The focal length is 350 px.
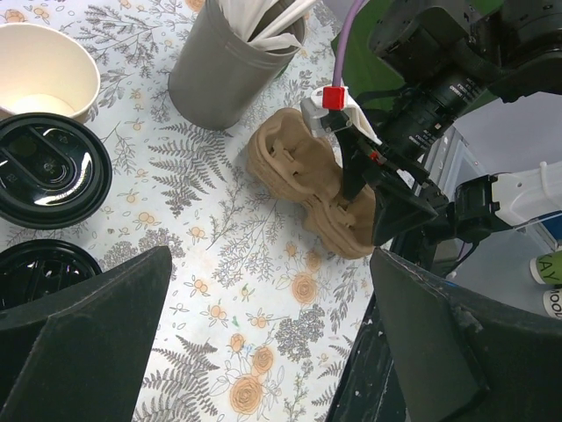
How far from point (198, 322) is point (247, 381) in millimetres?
90

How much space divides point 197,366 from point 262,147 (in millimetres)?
251

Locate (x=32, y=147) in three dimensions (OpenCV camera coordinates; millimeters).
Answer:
(-175, -48, 246)

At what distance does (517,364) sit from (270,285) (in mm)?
383

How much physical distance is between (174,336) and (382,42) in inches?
13.60

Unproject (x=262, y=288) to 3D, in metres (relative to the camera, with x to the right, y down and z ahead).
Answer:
(-0.015, 0.093, 0.429)

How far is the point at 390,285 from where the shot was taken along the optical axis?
12.7 cm

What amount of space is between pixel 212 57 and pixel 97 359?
315mm

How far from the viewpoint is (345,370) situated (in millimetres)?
466

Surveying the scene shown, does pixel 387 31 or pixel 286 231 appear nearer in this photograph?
pixel 387 31

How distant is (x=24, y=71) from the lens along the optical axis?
0.30 meters

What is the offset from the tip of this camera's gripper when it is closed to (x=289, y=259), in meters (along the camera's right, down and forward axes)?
(0.022, 0.043, 0.311)

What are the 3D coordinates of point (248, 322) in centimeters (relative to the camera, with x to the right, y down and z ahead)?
(-3.0, 12.8, 40.8)

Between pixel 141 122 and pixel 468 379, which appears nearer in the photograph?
pixel 468 379

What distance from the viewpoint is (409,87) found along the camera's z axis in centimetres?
33.0

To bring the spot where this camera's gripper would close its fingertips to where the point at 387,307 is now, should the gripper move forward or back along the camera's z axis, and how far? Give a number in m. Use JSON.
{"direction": "back", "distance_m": 0.019}

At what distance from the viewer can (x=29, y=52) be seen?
29.0 cm

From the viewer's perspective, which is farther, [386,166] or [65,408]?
[386,166]

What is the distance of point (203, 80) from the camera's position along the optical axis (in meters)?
0.37

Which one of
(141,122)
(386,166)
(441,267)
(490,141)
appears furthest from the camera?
(490,141)

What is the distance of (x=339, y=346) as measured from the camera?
0.47m

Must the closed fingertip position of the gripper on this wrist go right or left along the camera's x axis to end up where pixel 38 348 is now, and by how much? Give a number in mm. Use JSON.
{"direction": "left", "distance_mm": 45}

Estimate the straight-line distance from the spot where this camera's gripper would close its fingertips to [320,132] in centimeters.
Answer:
20.1

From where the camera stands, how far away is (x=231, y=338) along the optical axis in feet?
1.29

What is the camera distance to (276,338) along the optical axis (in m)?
0.42

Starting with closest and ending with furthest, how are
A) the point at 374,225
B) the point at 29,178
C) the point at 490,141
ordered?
the point at 29,178, the point at 374,225, the point at 490,141

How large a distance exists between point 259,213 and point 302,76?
0.26 meters
